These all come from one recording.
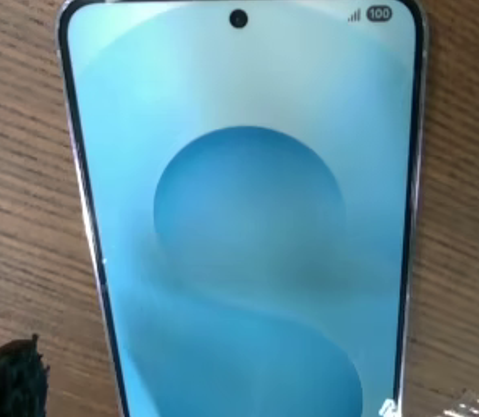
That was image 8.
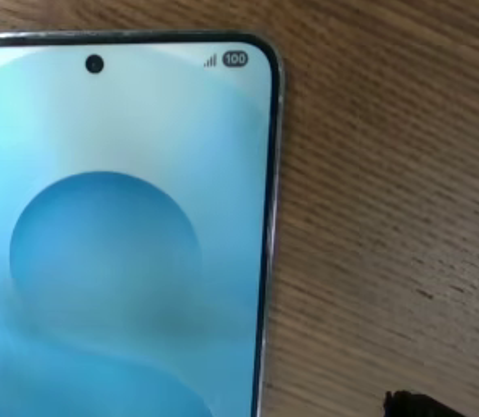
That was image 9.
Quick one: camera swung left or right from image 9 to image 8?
Left.
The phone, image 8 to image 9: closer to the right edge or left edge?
Left edge.
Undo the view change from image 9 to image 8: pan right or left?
Right.
